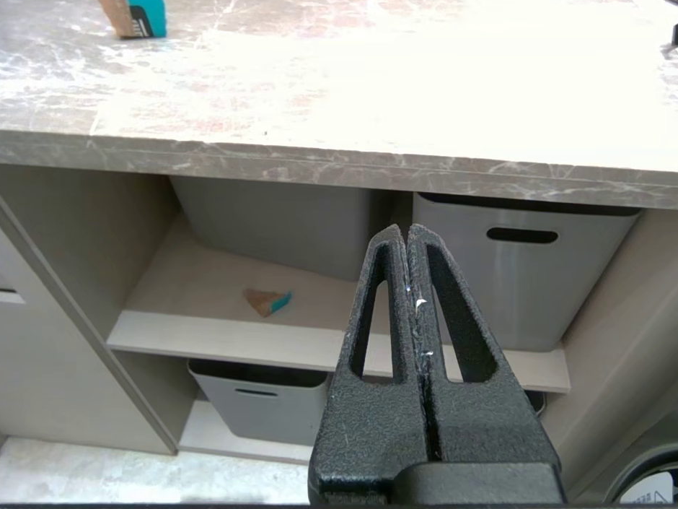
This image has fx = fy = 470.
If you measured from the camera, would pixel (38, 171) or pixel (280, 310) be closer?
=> Pixel (38, 171)
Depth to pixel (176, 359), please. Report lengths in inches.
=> Approx. 39.1 inches
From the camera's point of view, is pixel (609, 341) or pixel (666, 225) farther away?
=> Pixel (609, 341)
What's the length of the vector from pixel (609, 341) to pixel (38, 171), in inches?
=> Approx. 29.2 inches
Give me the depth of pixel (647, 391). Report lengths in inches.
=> Approx. 21.1 inches
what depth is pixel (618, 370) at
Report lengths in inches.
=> Approx. 21.4 inches
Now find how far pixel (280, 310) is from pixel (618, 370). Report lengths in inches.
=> Approx. 19.9 inches
